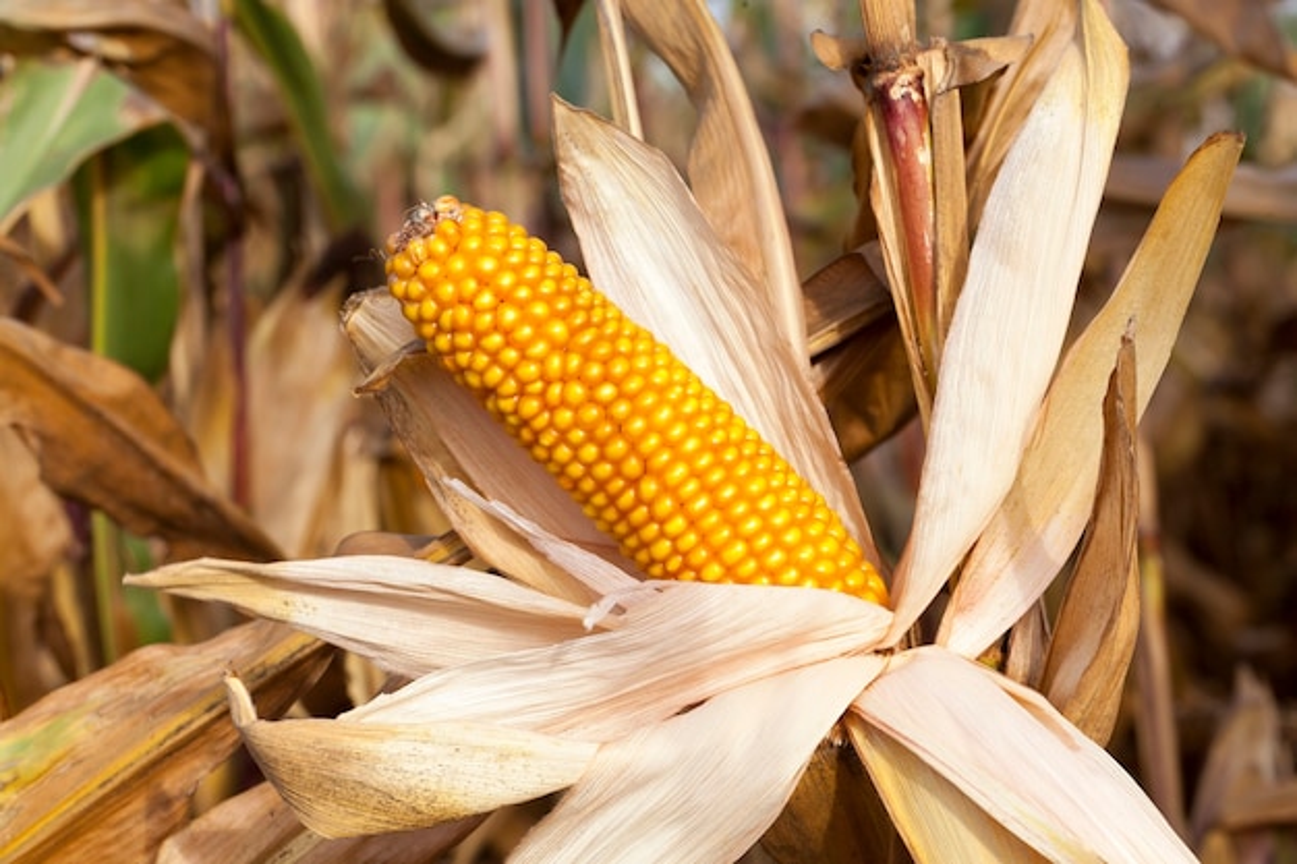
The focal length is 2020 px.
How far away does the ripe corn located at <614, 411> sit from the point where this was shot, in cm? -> approximately 56.9 centimetres
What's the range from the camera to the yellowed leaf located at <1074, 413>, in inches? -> approximately 22.8 inches
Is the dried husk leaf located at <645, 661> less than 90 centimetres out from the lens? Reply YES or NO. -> YES
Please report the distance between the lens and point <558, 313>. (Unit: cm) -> approximately 57.0 centimetres
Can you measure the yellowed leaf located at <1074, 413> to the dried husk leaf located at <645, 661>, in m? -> approximately 0.143 metres
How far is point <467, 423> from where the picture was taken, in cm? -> approximately 62.1 centimetres
